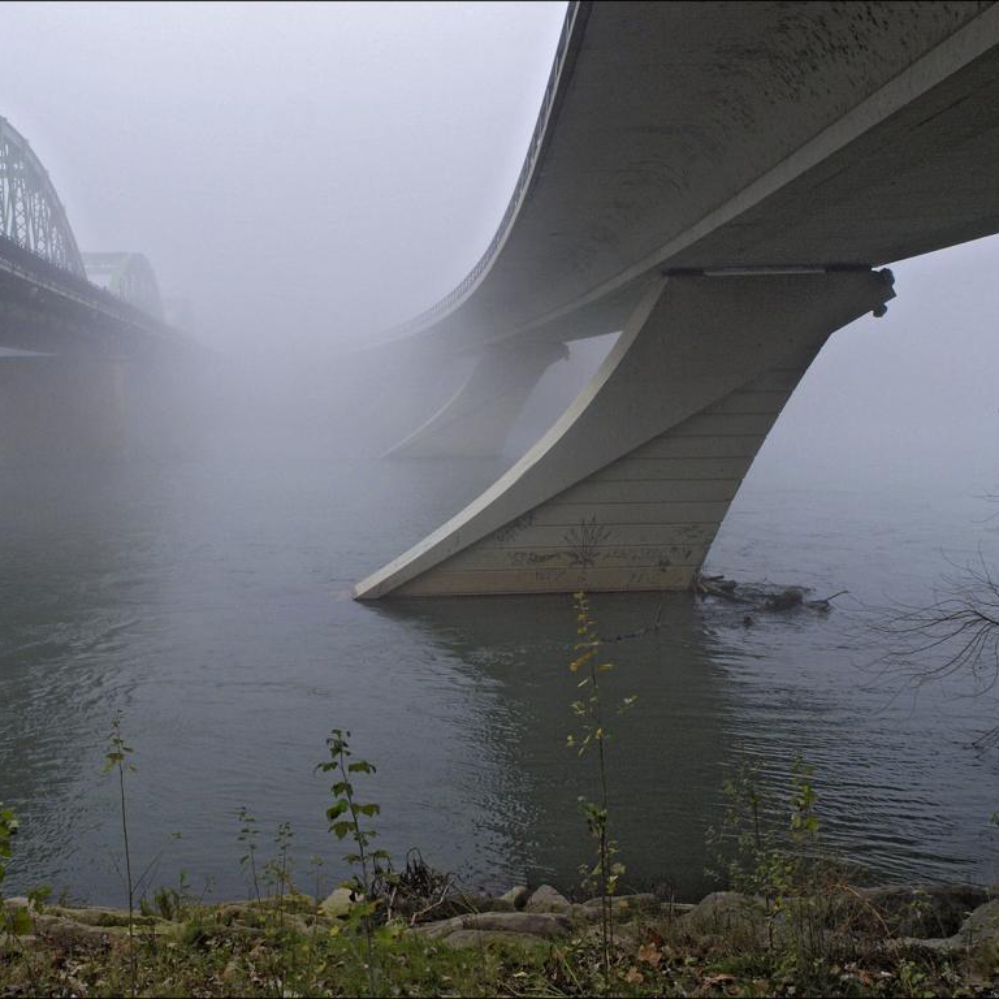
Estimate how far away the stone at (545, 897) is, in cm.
658.8
